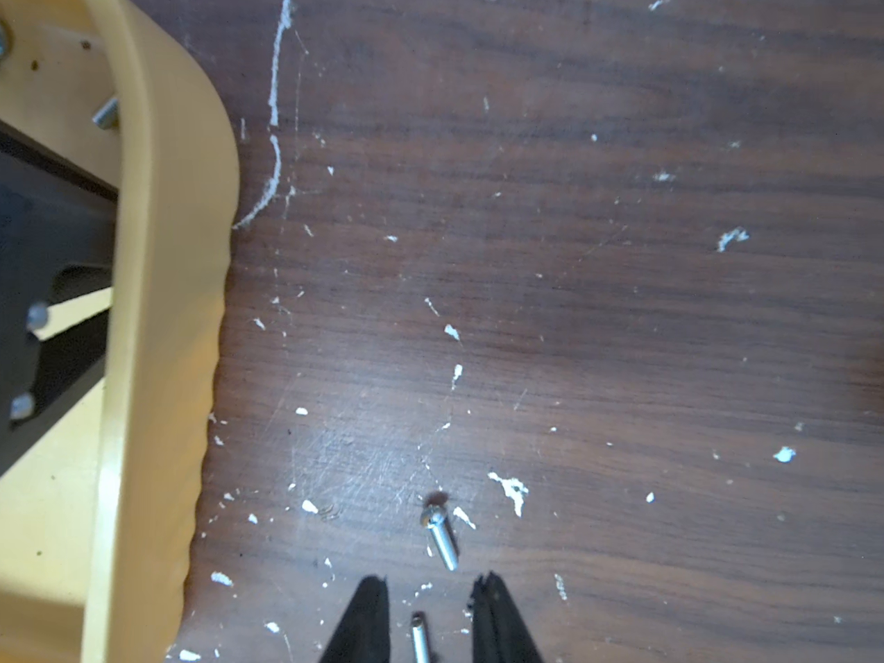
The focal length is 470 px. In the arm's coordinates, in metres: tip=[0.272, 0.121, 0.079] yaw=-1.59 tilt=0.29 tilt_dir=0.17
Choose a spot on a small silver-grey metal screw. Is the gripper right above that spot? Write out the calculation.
Small silver-grey metal screw: at (434, 516)
Going straight down, the gripper lands at: (436, 459)
Offset right in the image ≈ -0.001 m
Offset up in the image ≈ -0.019 m
Image right, in the arm's axes = (cos(yaw), sin(yaw)) = (cos(-1.59), sin(-1.59)) = (-0.019, -1.000)
Image up, in the arm's axes = (-sin(yaw), cos(yaw)) = (1.000, -0.019)
Move = offset right × image right + offset up × image up = -0.001 × (-0.019, -1.000) + (-0.019) × (1.000, -0.019) = (-0.019, 0.001) m
Goal = tip + move = (0.272, 0.121) + (-0.019, 0.001) = (0.253, 0.122) m
Distance to move = √((-0.019)² + 0.001²) = 0.019 m
Lined up (within 0.02 m)? 0.019 < 0.02, so yes
